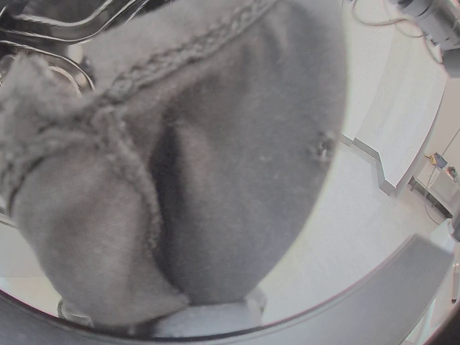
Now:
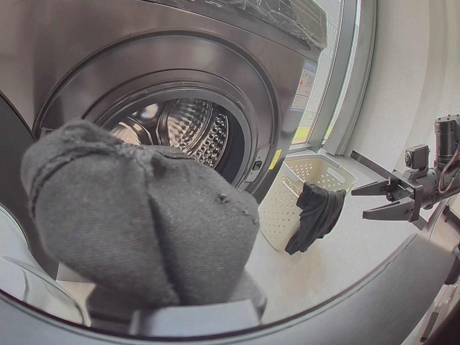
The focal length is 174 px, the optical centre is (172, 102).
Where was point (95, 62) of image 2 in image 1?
out of view
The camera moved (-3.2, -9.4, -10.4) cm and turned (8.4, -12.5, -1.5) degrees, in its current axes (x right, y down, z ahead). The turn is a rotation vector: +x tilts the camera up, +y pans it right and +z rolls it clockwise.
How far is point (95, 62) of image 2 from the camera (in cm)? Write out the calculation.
Match in image 1: out of view, so can't triangulate
Depth ~ 18.9 cm
